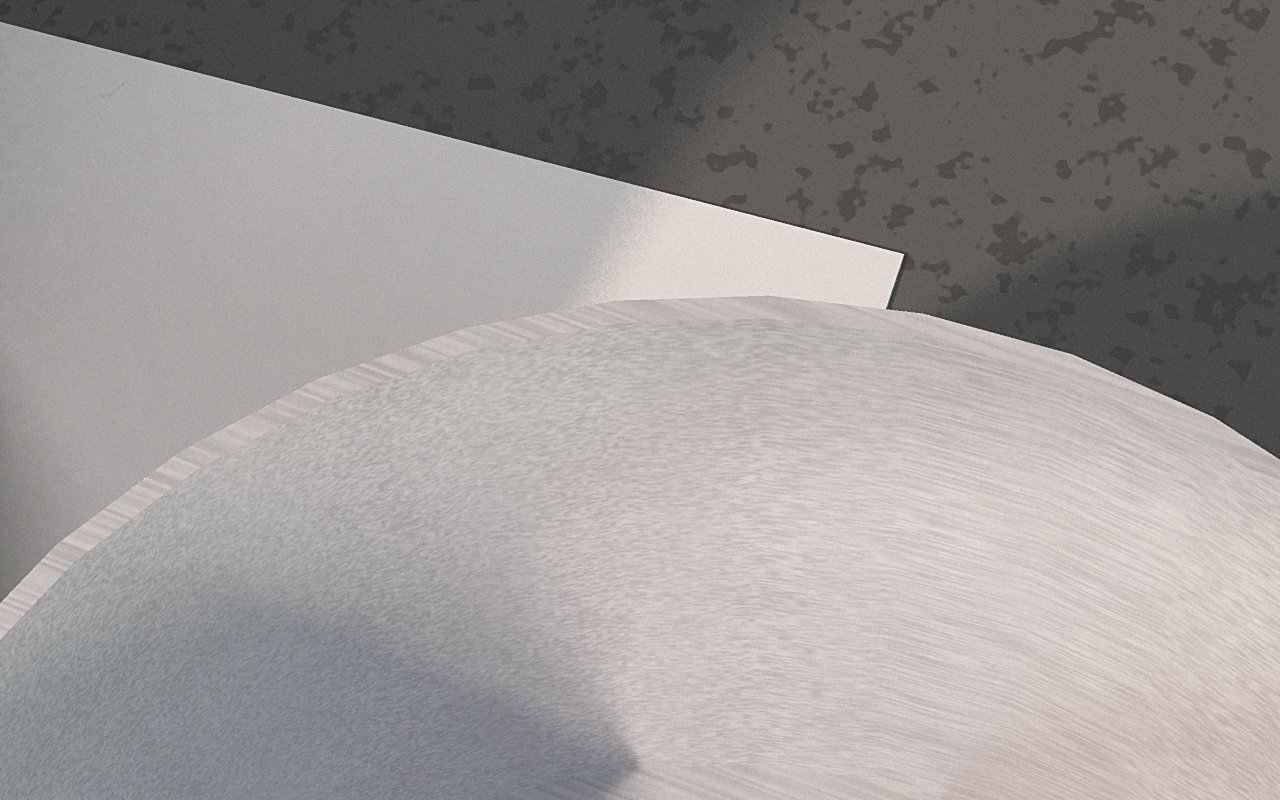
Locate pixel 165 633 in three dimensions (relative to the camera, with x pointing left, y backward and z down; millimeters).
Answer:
(55, -510, 27)

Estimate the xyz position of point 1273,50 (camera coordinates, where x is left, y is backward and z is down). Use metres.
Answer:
(-0.094, -0.656, -0.052)

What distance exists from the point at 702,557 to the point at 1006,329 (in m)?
0.103

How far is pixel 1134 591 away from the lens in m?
0.524

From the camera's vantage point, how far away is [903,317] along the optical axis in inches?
19.61

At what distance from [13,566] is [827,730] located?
0.118 meters

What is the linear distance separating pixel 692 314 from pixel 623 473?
3.4 centimetres

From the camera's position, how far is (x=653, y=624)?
1.833ft

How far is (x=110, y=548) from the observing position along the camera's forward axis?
1.599 ft

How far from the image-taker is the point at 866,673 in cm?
56.6

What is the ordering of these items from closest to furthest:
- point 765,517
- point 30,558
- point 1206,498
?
point 1206,498
point 765,517
point 30,558

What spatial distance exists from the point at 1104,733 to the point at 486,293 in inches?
4.98

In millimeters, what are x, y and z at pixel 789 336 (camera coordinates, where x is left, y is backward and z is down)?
(-17, -501, -7)

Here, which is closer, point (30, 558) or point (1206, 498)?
point (1206, 498)

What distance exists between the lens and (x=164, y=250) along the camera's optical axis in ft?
2.097

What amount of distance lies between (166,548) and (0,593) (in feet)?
0.396

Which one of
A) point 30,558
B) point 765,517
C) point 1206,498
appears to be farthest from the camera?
point 30,558

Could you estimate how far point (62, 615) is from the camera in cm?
48.8

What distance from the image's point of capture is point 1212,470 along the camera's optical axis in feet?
1.619

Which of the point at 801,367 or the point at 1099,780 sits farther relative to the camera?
the point at 1099,780

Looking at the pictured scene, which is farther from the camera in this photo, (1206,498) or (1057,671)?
(1057,671)

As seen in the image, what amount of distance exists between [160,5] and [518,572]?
0.511 ft

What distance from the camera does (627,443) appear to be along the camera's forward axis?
521 millimetres
